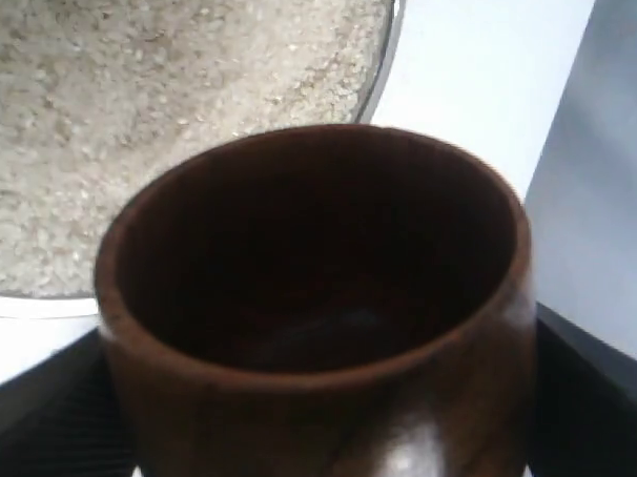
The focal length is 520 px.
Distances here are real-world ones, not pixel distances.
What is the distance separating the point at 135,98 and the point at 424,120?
20.0cm

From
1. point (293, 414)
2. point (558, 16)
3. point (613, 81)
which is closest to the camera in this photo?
point (293, 414)

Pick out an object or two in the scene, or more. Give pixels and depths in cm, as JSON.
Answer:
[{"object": "steel plate", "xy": [388, 40], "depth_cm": 22.8}, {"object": "rice", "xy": [145, 115], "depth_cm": 17.1}, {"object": "wooden cup", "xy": [317, 304], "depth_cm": 13.2}]

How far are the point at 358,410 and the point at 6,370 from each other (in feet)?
0.61

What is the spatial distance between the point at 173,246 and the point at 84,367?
2.9 cm

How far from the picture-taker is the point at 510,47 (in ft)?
1.15

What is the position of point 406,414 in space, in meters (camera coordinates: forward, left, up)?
(0.066, -0.011, -0.022)

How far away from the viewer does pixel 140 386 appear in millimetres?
72

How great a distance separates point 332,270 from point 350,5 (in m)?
0.13

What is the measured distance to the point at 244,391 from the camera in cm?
6.3

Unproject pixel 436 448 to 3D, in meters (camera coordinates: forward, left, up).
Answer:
(0.071, -0.016, -0.028)

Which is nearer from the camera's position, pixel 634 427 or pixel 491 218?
pixel 634 427

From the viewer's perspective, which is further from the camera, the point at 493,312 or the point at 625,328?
the point at 625,328

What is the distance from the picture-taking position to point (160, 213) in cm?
10.1

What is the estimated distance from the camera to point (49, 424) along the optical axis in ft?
0.25

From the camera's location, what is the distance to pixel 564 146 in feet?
2.13

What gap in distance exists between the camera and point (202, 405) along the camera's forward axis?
66 mm

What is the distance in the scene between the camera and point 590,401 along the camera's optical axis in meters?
0.08
